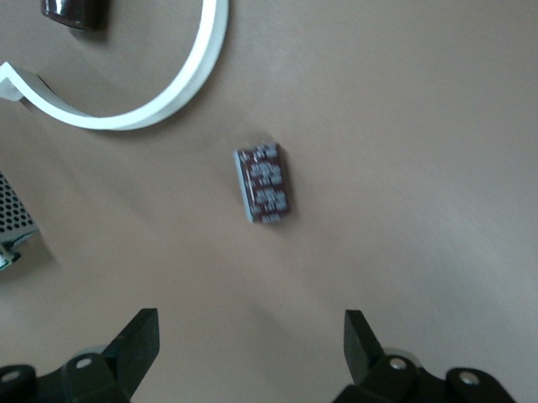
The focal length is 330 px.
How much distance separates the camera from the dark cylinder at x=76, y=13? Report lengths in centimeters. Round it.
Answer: ~20 cm
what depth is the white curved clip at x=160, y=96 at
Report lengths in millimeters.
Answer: ~203 mm
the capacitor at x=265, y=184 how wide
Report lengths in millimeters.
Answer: ~28 mm
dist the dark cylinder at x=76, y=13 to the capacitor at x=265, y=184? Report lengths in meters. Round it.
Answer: ~0.16 m
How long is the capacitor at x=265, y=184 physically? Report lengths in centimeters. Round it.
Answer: ~5 cm
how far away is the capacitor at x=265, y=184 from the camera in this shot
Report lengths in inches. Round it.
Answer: ~8 in
